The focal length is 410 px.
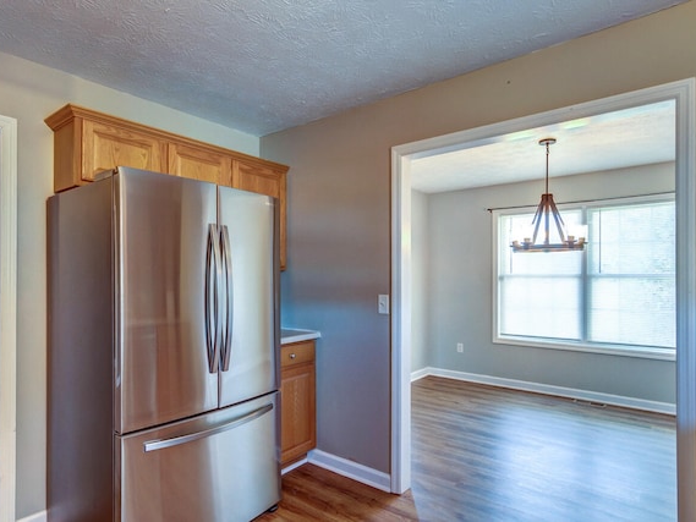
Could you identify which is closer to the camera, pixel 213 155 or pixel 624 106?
pixel 624 106

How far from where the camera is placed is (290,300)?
3.20 meters

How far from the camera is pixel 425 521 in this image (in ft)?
7.44

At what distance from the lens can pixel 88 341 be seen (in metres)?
1.86

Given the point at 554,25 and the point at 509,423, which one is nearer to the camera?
the point at 554,25

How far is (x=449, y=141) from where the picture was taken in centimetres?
241

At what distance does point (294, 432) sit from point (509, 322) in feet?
11.1

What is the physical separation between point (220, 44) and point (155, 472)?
204cm

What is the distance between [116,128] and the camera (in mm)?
2187

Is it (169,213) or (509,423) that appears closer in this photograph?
(169,213)

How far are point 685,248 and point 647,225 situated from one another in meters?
3.12

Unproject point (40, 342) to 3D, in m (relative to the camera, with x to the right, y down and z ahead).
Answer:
(-1.64, 0.44, 2.12)

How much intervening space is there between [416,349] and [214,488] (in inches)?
147

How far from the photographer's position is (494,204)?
204 inches

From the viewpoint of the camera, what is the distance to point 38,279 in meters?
2.12

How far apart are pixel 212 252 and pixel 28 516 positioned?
168 cm

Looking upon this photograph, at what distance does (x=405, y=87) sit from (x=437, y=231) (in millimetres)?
3322

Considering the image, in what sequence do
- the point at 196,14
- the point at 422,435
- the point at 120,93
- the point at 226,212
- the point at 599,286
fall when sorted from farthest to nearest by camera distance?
the point at 599,286 > the point at 422,435 > the point at 120,93 > the point at 226,212 > the point at 196,14

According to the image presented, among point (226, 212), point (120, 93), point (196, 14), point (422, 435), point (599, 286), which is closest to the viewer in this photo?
point (196, 14)

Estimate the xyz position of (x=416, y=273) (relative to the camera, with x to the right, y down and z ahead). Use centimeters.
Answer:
(91, 16, 545)

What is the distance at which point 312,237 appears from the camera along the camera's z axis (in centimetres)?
306

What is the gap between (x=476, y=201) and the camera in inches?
210

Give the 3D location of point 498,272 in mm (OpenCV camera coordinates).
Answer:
(1884, 139, 5175)
